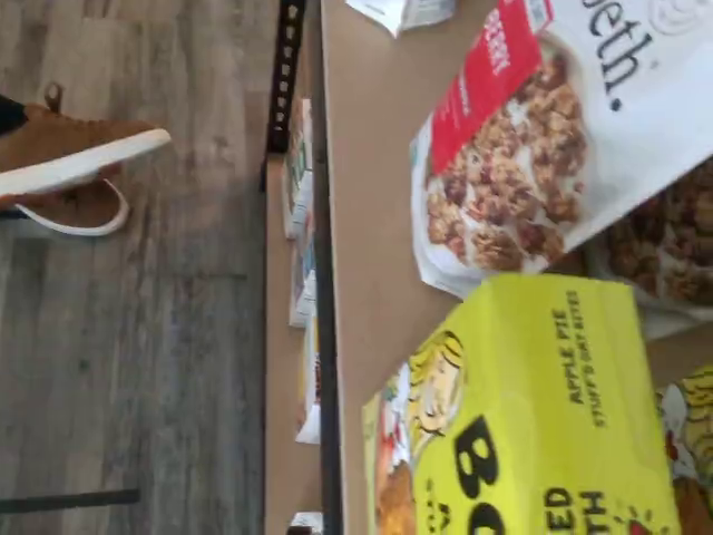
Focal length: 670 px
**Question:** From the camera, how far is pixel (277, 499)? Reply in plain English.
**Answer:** Roughly 36.7 inches from the viewpoint.

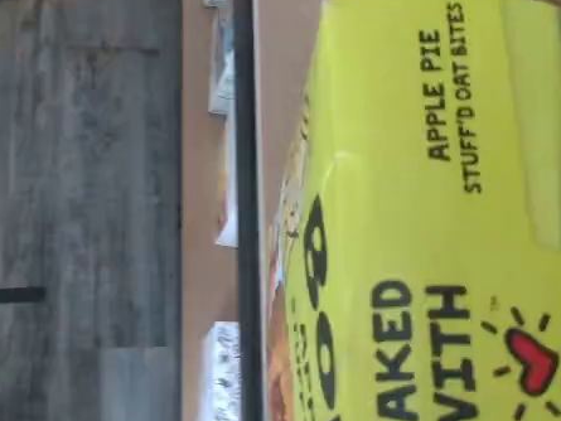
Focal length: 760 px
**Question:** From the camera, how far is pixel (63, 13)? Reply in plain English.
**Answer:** Roughly 42.9 inches from the viewpoint.

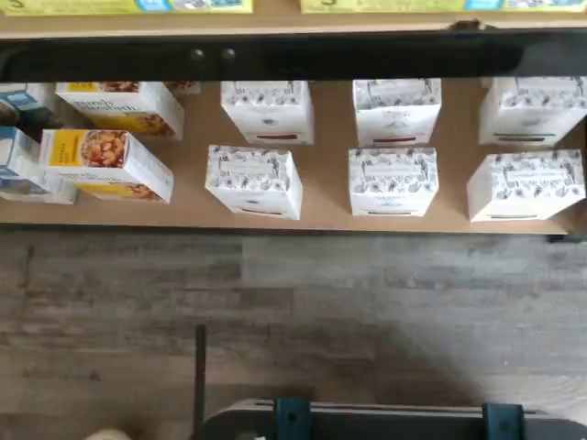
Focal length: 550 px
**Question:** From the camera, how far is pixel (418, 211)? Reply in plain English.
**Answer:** Roughly 35.3 inches from the viewpoint.

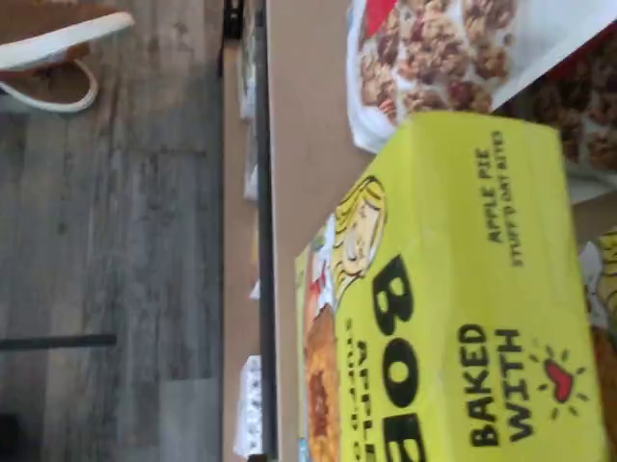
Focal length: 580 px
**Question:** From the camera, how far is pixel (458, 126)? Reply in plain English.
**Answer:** Roughly 6.6 inches from the viewpoint.

